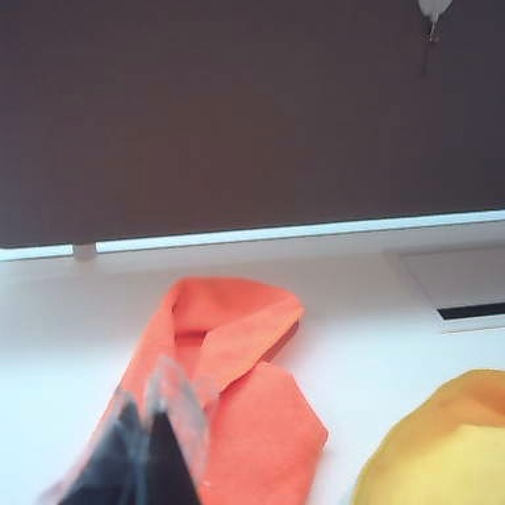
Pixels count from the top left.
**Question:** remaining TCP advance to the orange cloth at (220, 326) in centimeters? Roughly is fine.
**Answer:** 31 centimetres forward.

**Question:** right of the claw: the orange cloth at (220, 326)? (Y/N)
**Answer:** Y.

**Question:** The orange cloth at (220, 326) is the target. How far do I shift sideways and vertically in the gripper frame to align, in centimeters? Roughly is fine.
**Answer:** 2 centimetres right, then 26 centimetres down.

